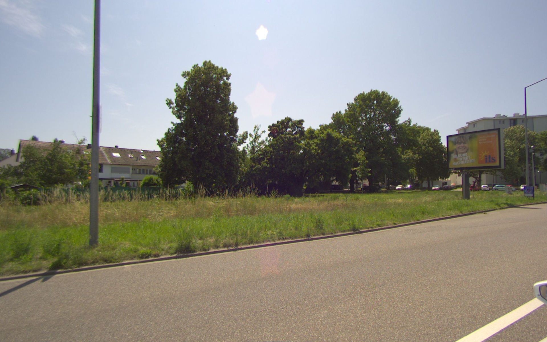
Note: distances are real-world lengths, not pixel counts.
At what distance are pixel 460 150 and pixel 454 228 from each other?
16837 millimetres

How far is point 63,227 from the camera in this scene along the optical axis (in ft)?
25.7

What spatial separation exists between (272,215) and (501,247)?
6.58 metres

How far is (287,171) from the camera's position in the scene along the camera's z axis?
3797 centimetres

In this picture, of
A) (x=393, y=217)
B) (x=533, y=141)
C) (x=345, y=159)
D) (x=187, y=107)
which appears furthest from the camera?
(x=533, y=141)

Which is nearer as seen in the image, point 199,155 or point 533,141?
point 199,155

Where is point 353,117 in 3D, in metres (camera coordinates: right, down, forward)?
(15.94, -10.94, 57.47)

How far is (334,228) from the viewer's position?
8.32m

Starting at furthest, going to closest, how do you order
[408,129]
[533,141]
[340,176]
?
[533,141], [408,129], [340,176]

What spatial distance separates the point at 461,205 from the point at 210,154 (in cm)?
2117

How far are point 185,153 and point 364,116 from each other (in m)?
43.5

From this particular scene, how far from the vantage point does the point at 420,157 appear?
63169mm

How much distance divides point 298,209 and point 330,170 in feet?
93.2

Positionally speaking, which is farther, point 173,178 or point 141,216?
point 173,178

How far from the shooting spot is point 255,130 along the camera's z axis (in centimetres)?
4903

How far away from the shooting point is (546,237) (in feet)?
23.8

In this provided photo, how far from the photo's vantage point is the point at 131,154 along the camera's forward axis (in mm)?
62484

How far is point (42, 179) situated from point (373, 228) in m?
41.6

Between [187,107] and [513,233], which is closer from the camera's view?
[513,233]

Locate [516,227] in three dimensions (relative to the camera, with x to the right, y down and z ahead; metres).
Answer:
(7.68, 1.66, 8.95)

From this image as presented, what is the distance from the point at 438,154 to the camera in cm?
6373

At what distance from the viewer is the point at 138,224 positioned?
8.06 meters

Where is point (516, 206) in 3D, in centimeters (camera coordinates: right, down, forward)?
(1514, 199, 1759)
